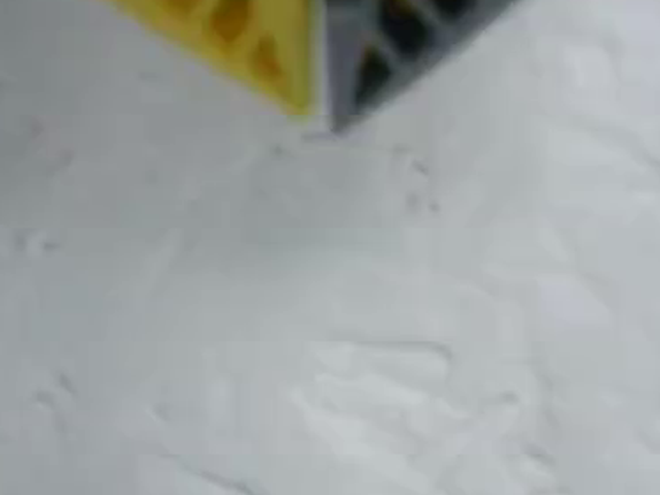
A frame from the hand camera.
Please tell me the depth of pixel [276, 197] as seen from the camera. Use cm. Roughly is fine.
17 cm
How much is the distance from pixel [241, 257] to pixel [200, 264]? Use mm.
9 mm
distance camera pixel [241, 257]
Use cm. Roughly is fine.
16 cm
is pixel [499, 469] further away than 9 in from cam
no
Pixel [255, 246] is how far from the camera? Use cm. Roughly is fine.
17 cm
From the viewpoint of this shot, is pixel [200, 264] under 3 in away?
no
